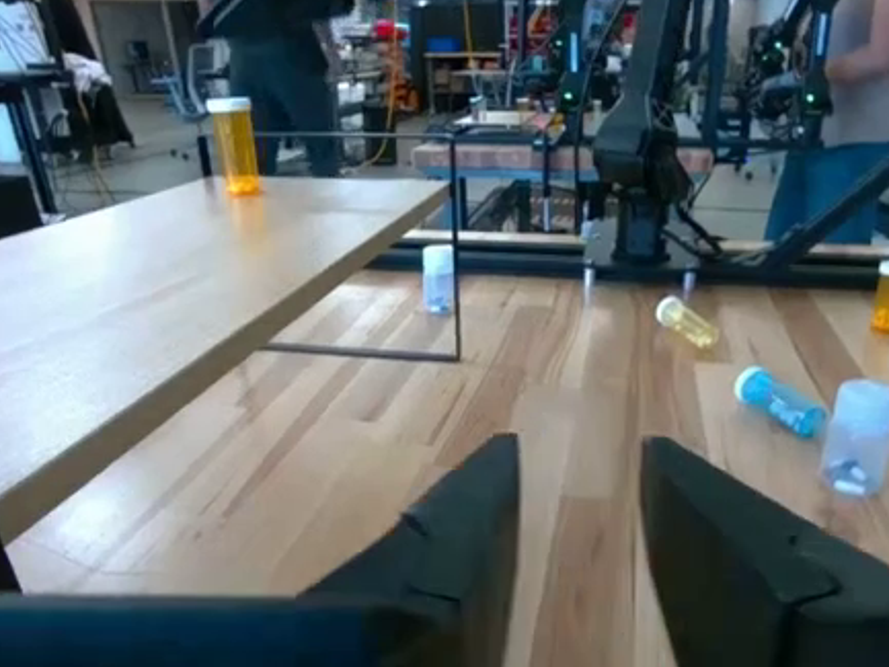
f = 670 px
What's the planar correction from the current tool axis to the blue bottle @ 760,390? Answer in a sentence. The in-plane displacement from the gripper axis to the blue bottle @ 760,390 amounts to 0.152 m to the right and 0.130 m down.
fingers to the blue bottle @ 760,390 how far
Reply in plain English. Straight-line range from the fingertips to the blue bottle @ 760,390: 0.392 m.
